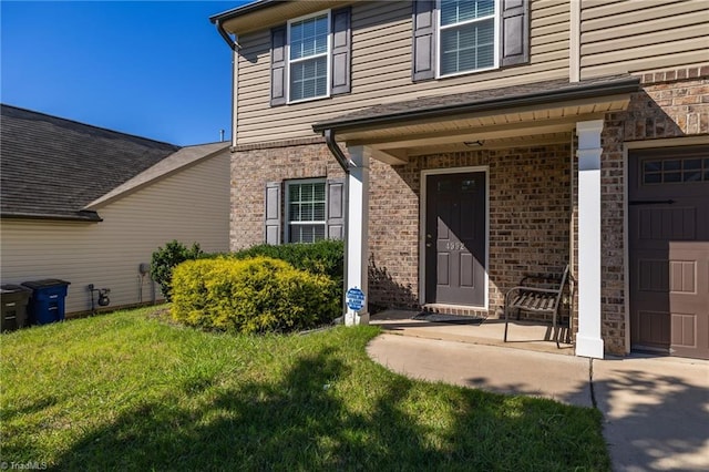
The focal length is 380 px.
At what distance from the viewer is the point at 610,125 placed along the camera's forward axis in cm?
411

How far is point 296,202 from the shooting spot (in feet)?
24.8

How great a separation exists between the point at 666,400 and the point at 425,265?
3.73 meters

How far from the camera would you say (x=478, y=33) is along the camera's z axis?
573cm

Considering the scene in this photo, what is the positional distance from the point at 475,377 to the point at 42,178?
11.9m

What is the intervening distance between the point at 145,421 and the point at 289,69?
6.50m

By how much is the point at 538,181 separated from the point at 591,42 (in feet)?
6.04

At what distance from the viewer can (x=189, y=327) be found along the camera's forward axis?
5676 millimetres

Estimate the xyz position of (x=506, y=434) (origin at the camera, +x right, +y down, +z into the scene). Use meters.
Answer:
(1.01, 1.31, 2.49)

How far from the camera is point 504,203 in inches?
227

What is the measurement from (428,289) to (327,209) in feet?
7.63

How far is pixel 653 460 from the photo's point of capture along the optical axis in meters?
2.21

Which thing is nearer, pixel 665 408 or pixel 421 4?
pixel 665 408

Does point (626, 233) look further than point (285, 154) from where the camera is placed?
No

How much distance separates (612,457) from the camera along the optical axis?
2.25 metres

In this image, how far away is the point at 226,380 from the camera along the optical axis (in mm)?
3547

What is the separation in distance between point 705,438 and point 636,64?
383 cm

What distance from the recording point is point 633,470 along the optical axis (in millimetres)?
2117

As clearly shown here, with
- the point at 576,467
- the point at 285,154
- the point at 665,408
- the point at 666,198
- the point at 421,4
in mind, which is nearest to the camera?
the point at 576,467

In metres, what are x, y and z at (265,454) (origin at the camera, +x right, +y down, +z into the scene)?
(-0.58, 1.42, 2.44)

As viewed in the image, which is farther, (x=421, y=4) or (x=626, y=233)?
(x=421, y=4)

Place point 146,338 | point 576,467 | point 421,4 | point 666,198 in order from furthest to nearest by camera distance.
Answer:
point 421,4 > point 146,338 > point 666,198 > point 576,467

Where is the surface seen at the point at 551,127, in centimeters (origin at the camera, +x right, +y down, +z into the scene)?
(232, -127, 444)
